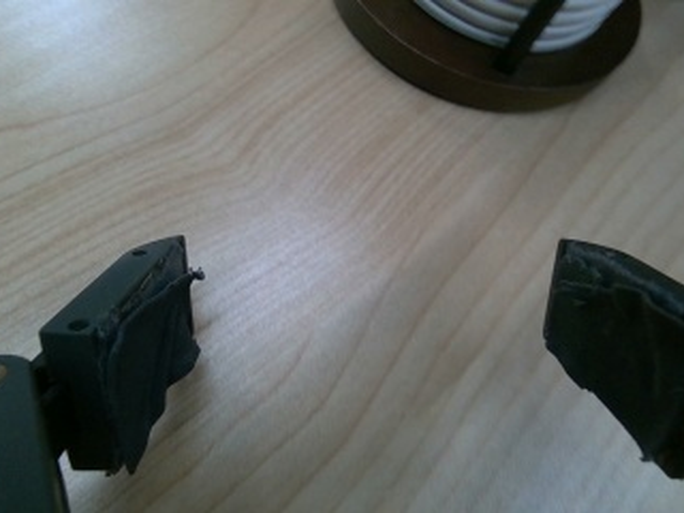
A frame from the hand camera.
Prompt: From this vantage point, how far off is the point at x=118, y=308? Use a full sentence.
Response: The image puts the point at x=118, y=308 at a depth of 2.5 inches.

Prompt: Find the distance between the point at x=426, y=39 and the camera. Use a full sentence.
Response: Relative to the camera, the point at x=426, y=39 sits at a depth of 5.4 inches.

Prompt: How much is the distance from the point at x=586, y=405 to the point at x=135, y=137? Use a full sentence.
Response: As the crow flies, the point at x=586, y=405 to the point at x=135, y=137 is 5.2 inches.

